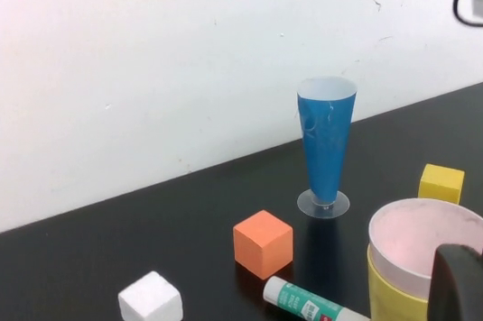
Between the claim that the glue stick at x=334, y=318 is further left than the white cube at x=150, y=303 and the claim that the white cube at x=150, y=303 is further left than the glue stick at x=334, y=318, which is correct, the second claim or the first claim? Answer: the second claim
Moving the white cube at x=150, y=303 away from the photo's centre by pushing: which side is the pusher on, right or left? Answer: right
If the image were cropped to keep only x < width / 2, would the pink cup at x=406, y=229 be cut out? Answer: yes
Would the yellow cup at x=396, y=312 be cut away before the middle if you cropped the photo bit by bit from its right side? Answer: yes
Which side of the yellow cup at x=396, y=312 would you tap to send it toward the middle of the picture, right or left? Answer: right
